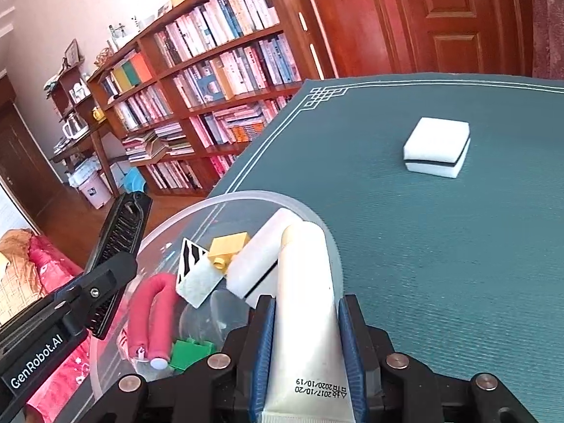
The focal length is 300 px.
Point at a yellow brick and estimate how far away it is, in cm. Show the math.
Position in the image: (227, 246)
Edge pixels: (212, 264), (235, 233)
Apparent span = √((235 − 212)² + (264 − 233)²) = 39 px
Actual span ≈ 2.9 cm
Distance from the camera = focal length × actual span / apparent span = 300 × 2.9 / 39 = 22.3 cm
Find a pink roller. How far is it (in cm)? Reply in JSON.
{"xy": [154, 311], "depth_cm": 19.2}
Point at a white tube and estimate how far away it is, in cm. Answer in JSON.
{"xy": [307, 292], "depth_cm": 11.5}
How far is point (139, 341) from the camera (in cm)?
16.0
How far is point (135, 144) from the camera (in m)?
1.729
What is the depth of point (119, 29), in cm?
129.5
